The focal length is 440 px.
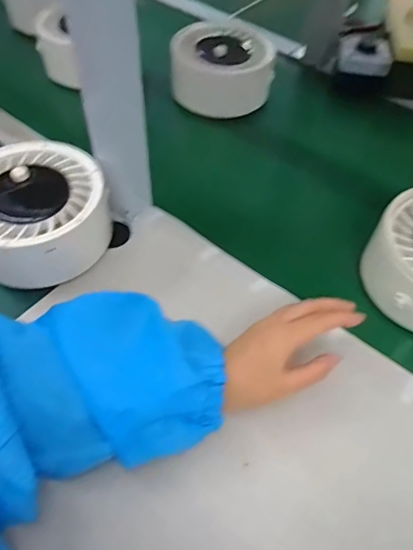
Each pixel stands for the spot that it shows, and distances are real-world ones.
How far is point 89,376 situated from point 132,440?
0.177ft

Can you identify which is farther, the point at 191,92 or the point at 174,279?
the point at 191,92

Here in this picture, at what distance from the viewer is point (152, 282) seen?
439 mm

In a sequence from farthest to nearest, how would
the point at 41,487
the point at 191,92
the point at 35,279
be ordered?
the point at 191,92, the point at 35,279, the point at 41,487

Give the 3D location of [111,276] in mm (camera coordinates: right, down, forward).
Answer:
(-96, 1, 438)

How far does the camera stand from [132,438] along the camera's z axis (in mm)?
306

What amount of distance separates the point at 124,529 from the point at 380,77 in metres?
0.660

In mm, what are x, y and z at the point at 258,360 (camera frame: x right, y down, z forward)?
(40, 65, 332)

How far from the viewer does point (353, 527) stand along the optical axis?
13.05 inches

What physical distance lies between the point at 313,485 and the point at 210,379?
0.399ft

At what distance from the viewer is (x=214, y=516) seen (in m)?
0.328

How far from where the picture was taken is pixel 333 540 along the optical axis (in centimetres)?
32.9

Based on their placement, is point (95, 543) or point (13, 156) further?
point (13, 156)

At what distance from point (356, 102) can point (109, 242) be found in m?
0.471

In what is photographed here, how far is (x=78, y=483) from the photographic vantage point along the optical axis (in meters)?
0.310

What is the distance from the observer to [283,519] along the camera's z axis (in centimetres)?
33.2

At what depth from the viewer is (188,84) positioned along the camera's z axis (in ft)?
1.923

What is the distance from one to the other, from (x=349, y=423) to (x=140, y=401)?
0.180 metres

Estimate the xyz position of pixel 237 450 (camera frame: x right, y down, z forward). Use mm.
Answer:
(25, 141, 349)

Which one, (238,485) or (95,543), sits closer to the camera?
(95,543)

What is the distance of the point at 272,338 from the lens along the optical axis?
0.338 m

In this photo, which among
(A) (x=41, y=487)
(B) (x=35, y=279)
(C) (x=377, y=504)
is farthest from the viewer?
(B) (x=35, y=279)
